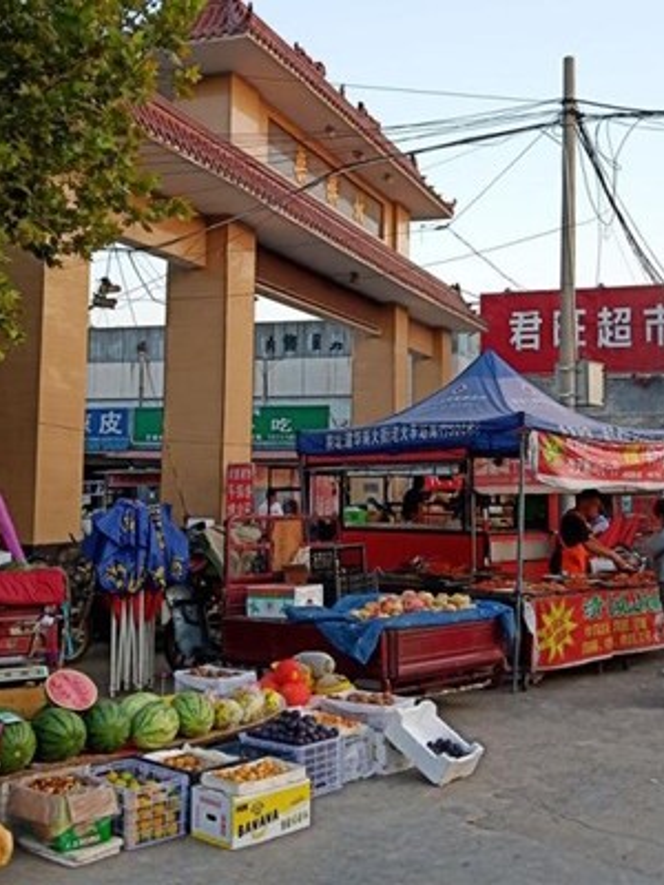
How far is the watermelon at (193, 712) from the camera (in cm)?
605.5
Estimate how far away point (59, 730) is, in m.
5.473
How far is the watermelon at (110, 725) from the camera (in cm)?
569.9
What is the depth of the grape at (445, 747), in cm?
626.8
